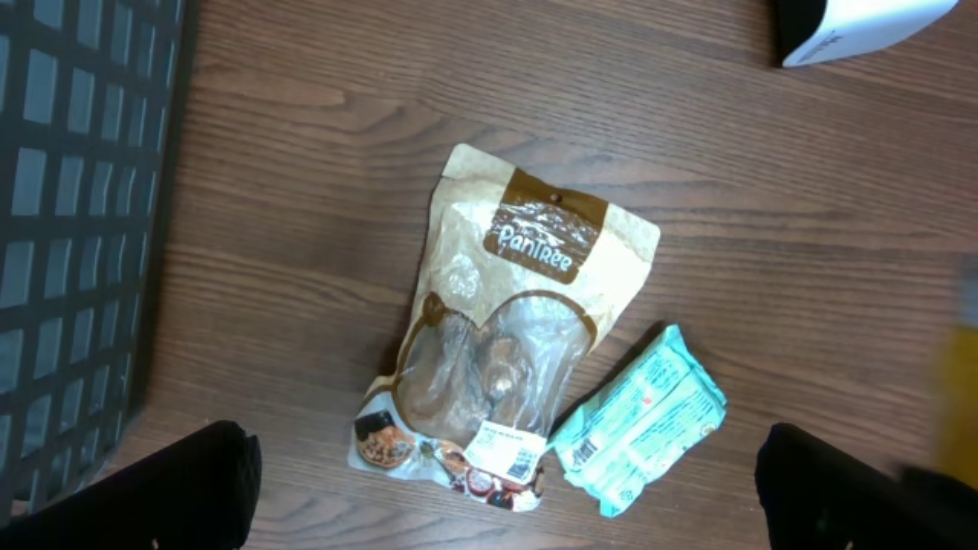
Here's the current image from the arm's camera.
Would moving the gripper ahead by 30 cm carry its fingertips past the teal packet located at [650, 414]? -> yes
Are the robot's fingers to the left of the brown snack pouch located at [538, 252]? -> yes
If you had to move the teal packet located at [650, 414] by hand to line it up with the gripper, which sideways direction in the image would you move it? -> left
